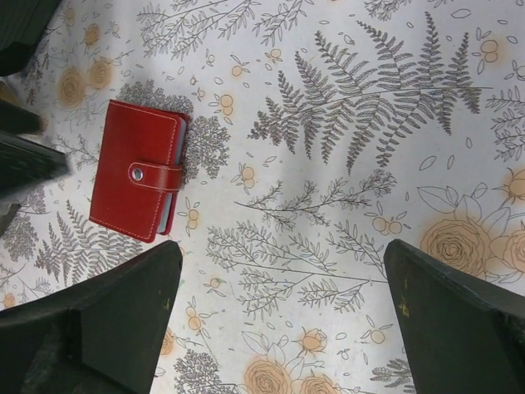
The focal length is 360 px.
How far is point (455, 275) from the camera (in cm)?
10.0
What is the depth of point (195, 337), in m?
0.303
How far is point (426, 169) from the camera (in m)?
0.228
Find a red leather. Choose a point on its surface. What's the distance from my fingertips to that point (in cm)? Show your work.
Where the fingertips would meet: pixel (282, 247), depth: about 14.9 cm
Red leather: pixel (142, 129), depth: about 28.6 cm
Ahead = object depth - fingertip depth = 28.6 - 14.9 = 13.7 cm
Right of the fingertips: about -11.2 cm
Down from the fingertips: about -7.8 cm
Straight-line distance = sqrt(ahead^2 + right^2 + down^2) = sqrt(13.7^2 + (-11.2)^2 + (-7.8)^2) = 19.3 cm
